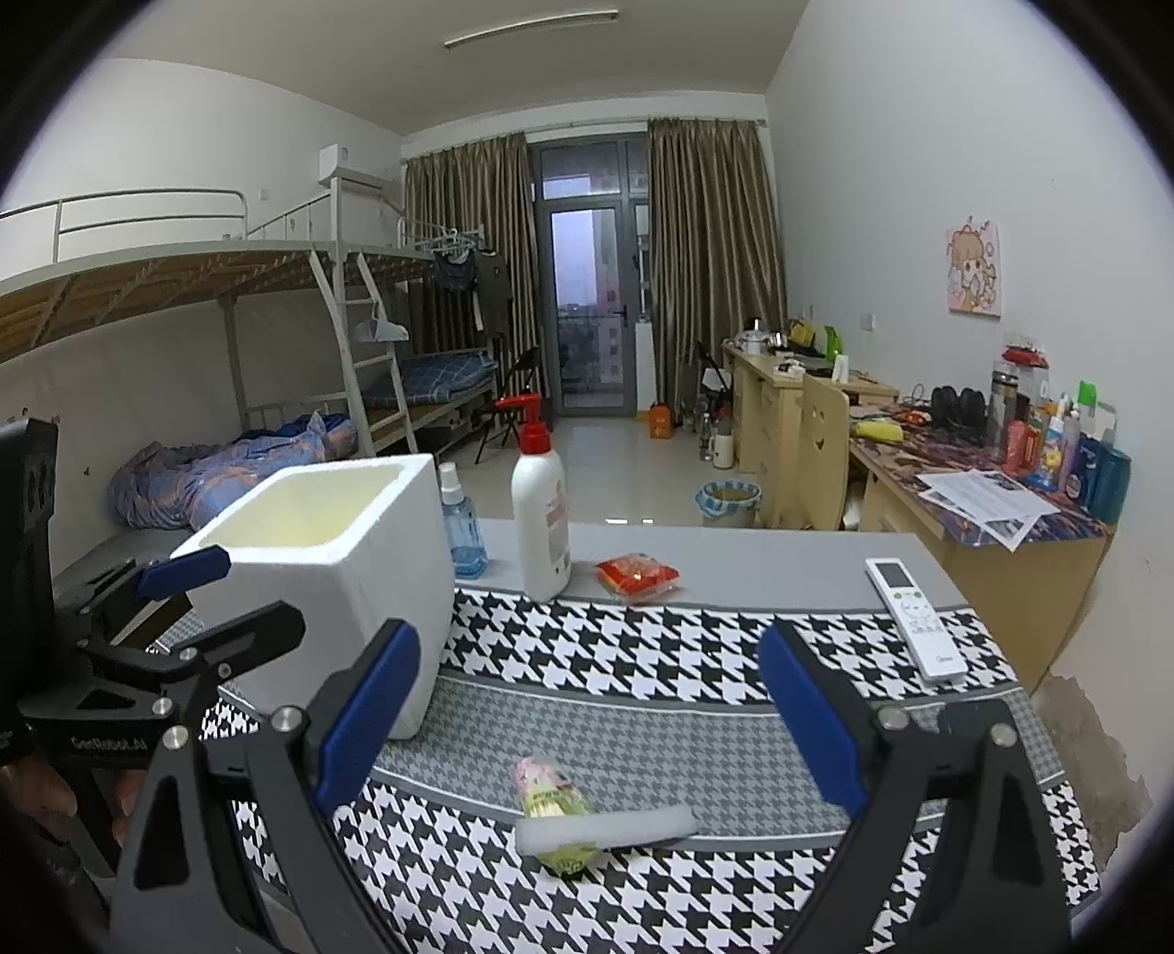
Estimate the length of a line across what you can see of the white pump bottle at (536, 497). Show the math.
Actual span ~ 5.1 cm
Endpoints: (512, 501), (565, 493)
Span in pixels = sqrt((565 - 512)**2 + (501 - 493)**2) = 54 px
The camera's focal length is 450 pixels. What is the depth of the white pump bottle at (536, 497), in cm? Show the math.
Depth = focal length * actual span / span in pixels = 450 * 5.1 / 54 = 42.5 cm
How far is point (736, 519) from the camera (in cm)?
172.4
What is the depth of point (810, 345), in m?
2.583
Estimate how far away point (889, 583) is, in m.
0.386
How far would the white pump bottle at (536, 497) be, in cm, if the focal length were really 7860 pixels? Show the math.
Depth = focal length * actual span / span in pixels = 7860 * 5.1 / 54 = 742.3 cm
